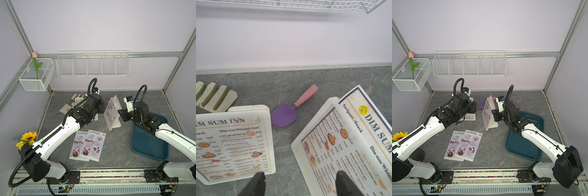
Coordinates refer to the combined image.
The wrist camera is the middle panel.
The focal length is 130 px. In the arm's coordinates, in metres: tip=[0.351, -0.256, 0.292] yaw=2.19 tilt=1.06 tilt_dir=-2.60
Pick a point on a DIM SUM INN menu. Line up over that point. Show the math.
DIM SUM INN menu: at (212, 146)
Going straight down, the gripper lands at: (281, 191)
Gap right in the image: about -0.129 m
Gap up in the image: about 0.058 m
Image right, in the arm's axes = (cos(yaw), sin(yaw)) = (cos(2.19), sin(2.19)) = (-0.580, 0.814)
Image up, in the arm's axes = (-sin(yaw), cos(yaw)) = (-0.814, -0.580)
Move = gap right * image right + gap up * image up = -0.129 * (-0.580, 0.814) + 0.058 * (-0.814, -0.580) = (0.028, -0.139) m
Goal = tip + move = (0.351, -0.256) + (0.028, -0.139) = (0.379, -0.395) m
Length of the move = sqrt(0.028^2 + (-0.139)^2) = 0.142 m
Lined up before the move (within 0.02 m)? 0.142 >= 0.02, so no
